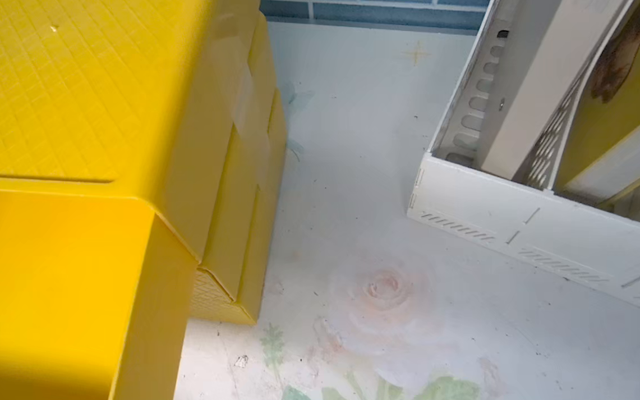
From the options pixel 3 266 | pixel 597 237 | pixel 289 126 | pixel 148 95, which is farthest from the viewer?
pixel 289 126

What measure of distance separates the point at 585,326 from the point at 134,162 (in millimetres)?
353

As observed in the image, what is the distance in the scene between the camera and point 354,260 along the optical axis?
1.197ft

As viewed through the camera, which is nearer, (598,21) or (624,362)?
(598,21)

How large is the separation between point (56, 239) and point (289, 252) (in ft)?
0.69

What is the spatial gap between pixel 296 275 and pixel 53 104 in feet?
0.81

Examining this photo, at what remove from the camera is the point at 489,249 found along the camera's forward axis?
36.5 centimetres

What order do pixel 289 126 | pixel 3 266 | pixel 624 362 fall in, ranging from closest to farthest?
pixel 3 266, pixel 624 362, pixel 289 126

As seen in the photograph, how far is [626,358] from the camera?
32.2 cm

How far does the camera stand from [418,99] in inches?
17.75

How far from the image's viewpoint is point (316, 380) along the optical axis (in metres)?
0.32

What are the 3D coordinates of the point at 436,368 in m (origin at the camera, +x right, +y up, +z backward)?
(0.091, -0.128, -0.319)

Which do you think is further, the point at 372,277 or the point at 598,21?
the point at 372,277

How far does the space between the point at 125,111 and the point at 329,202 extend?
25.3 cm

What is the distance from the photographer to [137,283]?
0.453ft

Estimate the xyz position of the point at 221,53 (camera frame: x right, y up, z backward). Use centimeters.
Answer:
(-5.7, 7.7, -21.3)

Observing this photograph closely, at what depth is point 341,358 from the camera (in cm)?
32.4

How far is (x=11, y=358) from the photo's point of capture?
0.18 metres

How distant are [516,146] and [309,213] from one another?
18.3 cm

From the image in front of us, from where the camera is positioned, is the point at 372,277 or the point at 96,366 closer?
the point at 96,366

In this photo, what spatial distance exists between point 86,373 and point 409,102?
39.4 centimetres

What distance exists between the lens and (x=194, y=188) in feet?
0.60

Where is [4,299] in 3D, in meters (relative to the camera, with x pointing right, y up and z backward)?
(-0.186, -0.054, -0.191)
